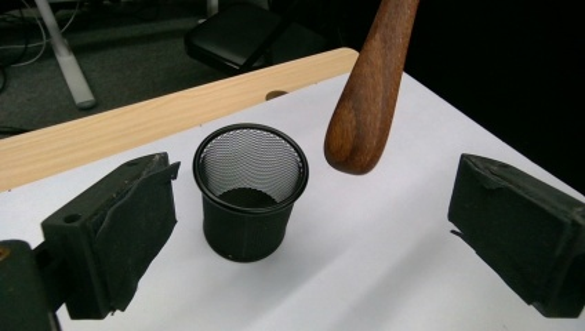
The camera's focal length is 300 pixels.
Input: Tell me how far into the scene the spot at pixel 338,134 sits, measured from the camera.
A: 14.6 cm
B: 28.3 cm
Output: A
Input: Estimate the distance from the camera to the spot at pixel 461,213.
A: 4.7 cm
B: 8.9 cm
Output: B
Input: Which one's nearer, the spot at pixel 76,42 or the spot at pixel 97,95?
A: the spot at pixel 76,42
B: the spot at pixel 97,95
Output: B
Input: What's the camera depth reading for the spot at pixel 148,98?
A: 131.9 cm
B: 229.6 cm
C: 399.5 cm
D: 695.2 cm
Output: A
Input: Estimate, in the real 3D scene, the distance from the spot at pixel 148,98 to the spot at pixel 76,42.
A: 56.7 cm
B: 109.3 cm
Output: A
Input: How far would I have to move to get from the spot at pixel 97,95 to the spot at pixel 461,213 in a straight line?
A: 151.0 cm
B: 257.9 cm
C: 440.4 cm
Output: A
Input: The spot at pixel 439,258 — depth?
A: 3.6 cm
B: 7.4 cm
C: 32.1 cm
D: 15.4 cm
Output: C
